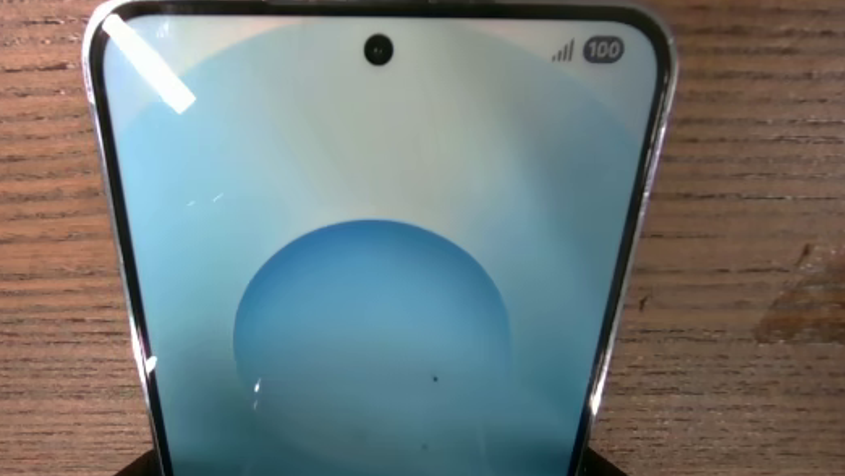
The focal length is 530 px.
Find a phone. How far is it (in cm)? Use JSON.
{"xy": [382, 159], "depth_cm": 6.9}
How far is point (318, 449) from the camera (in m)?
0.086
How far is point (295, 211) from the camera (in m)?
0.072
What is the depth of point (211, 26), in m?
0.064
